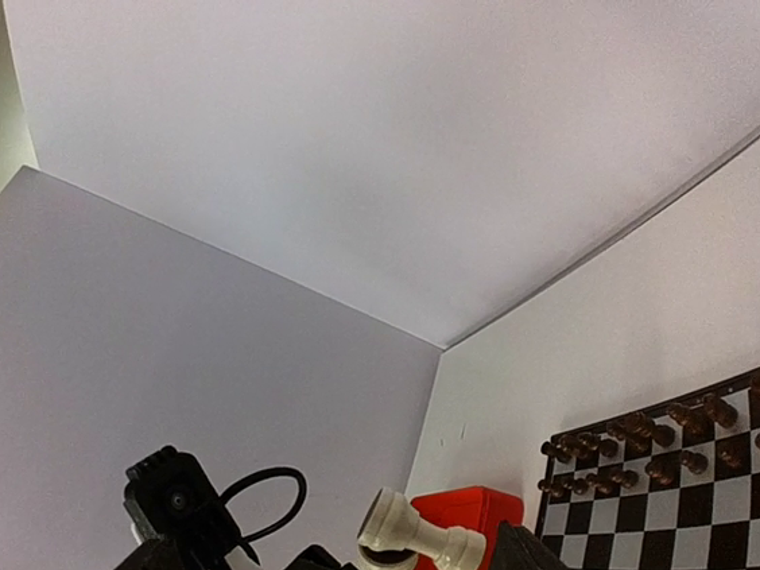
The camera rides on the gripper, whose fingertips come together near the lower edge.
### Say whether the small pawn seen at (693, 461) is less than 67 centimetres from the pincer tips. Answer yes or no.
yes

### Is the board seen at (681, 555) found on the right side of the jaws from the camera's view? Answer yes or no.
yes

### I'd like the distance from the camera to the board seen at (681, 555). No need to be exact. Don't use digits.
twenty-four centimetres

